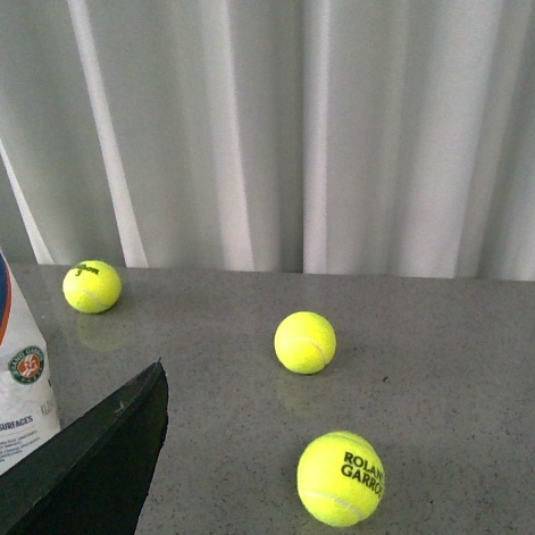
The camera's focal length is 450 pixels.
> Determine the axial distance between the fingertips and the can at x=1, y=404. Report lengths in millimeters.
Estimated 155 millimeters.
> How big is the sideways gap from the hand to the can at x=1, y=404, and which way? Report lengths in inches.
That's 9 inches left.
